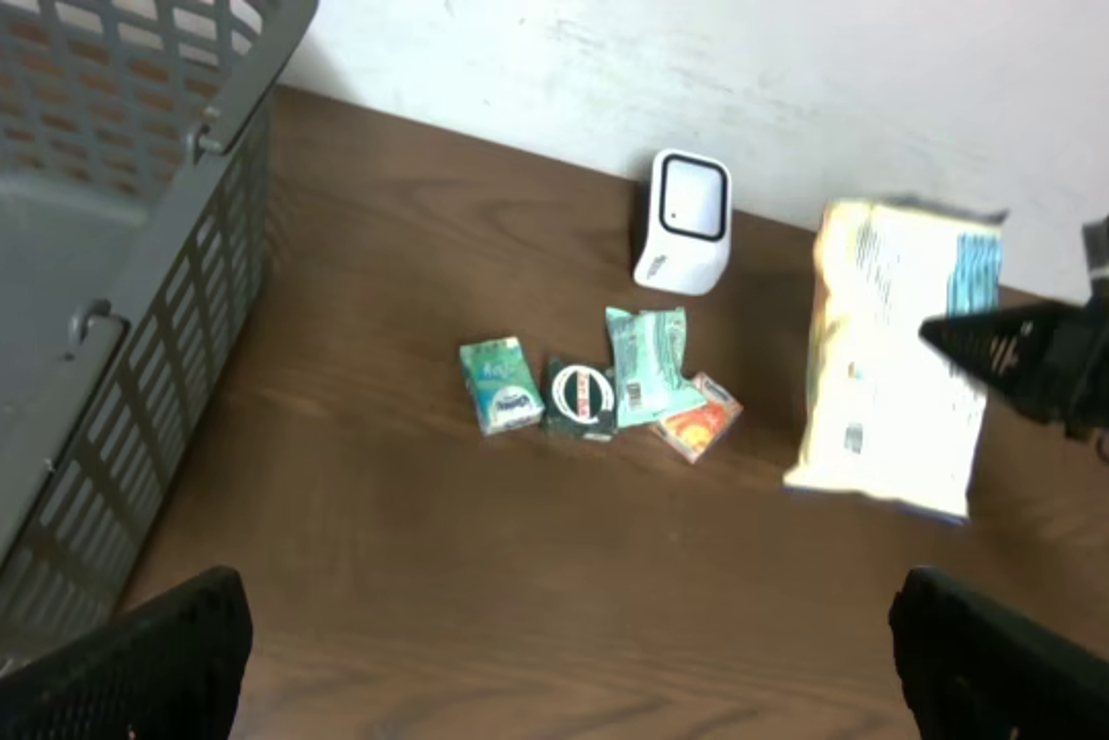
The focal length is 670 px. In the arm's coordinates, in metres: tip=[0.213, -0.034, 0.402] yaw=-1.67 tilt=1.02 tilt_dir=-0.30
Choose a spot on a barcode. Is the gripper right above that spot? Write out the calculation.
Barcode: at (855, 428)
Spot straight below the gripper: (364, 727)
Offset right in the image: about 0.286 m
Offset up in the image: about 0.179 m
Image right, in the arm's axes = (cos(yaw), sin(yaw)) = (cos(-1.67), sin(-1.67)) = (-0.099, -0.995)
Image up, in the arm's axes = (-sin(yaw), cos(yaw)) = (0.995, -0.099)
Move = offset right * image right + offset up * image up = 0.286 * (-0.099, -0.995) + 0.179 * (0.995, -0.099) = (0.150, -0.302) m
Target = tip + move = (0.213, -0.034) + (0.150, -0.302) = (0.363, -0.336) m
Length of the move = sqrt(0.150^2 + (-0.302)^2) = 0.337 m
Lined up (within 0.02 m)? 0.337 >= 0.02, so no
